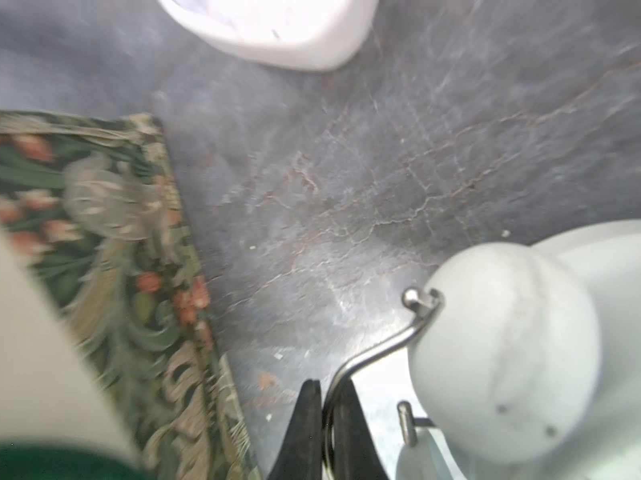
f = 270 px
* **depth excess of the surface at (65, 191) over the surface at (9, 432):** 0.045 metres
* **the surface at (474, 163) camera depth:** 0.111 metres
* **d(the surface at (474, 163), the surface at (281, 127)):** 0.097 metres
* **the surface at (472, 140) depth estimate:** 0.110 metres
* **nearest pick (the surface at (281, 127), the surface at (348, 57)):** The surface at (348, 57)
